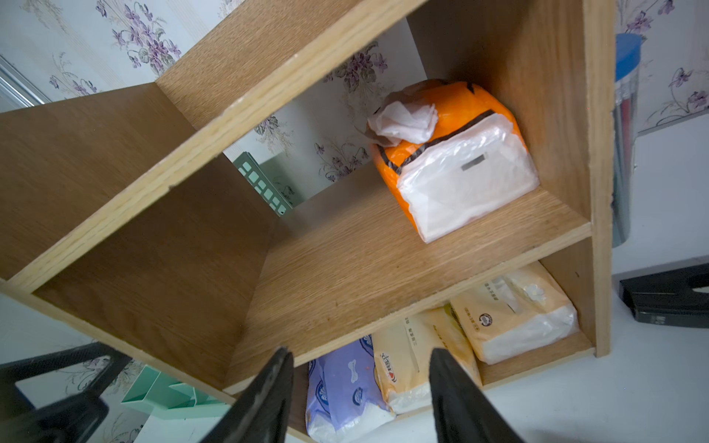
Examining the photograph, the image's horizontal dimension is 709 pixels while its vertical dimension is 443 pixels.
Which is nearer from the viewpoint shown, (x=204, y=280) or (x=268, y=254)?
(x=204, y=280)

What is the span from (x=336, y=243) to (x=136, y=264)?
7.23 inches

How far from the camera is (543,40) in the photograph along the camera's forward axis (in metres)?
0.132

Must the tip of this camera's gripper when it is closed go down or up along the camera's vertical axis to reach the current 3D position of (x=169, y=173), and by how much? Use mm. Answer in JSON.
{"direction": "up", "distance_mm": 72}

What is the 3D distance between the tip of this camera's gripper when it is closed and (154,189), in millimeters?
122

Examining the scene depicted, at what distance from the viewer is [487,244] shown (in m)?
0.181

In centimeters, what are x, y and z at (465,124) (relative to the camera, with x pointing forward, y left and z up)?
(18.5, -8.2, 6.7)

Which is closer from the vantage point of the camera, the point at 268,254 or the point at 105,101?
the point at 105,101

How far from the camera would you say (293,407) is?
27.4cm

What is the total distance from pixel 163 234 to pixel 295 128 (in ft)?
1.059

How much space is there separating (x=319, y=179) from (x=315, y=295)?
0.358 m

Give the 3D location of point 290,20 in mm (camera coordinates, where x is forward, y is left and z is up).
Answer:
(281, 74, 212)

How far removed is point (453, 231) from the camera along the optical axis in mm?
206

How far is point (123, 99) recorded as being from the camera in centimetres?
27.5

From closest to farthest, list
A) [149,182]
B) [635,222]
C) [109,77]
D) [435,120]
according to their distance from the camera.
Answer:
1. [149,182]
2. [435,120]
3. [635,222]
4. [109,77]

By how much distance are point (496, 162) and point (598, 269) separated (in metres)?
0.099

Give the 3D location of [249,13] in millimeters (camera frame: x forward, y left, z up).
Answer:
(280, 119, 218)

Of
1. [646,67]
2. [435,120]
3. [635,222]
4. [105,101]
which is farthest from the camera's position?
[646,67]

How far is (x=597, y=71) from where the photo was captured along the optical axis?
11.4 centimetres

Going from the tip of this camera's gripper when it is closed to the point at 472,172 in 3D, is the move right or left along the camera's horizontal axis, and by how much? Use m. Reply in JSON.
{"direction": "right", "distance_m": 0.087}

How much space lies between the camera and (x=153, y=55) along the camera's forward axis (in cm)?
47.1

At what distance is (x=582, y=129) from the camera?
0.130 metres

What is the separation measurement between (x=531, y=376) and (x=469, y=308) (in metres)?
0.087

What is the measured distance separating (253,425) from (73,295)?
7.70 inches

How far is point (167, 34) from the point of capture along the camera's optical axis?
1.465ft

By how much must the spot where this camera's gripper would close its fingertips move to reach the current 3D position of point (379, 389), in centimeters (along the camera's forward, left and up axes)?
(16.8, -2.5, -11.6)

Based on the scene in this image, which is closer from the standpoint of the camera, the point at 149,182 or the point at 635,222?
the point at 149,182
